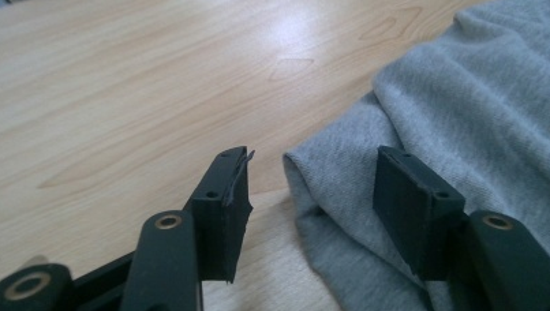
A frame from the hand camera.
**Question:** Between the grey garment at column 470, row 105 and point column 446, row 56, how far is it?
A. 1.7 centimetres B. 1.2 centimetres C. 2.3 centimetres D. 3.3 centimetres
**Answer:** D

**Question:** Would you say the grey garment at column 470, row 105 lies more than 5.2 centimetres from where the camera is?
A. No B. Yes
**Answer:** B

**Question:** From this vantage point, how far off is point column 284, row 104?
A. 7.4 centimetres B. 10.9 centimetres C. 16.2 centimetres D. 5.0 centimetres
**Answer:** C

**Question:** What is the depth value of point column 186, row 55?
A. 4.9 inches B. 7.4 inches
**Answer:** B

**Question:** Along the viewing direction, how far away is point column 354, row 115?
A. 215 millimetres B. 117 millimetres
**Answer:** B

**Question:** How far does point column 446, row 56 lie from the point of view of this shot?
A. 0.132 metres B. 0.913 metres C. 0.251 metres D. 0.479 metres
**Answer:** A

